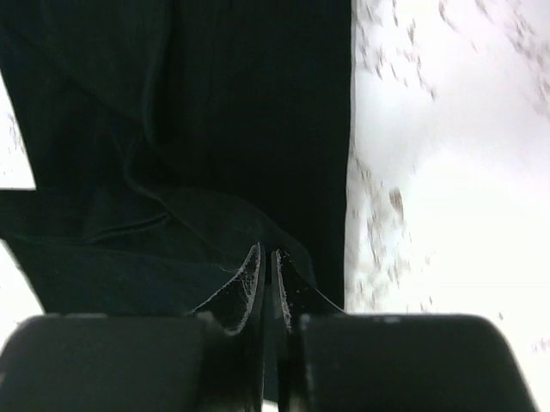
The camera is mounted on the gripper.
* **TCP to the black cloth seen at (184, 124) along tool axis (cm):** 10
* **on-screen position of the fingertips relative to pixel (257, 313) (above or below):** above
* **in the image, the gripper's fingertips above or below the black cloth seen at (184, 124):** below
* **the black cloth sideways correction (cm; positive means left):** 6
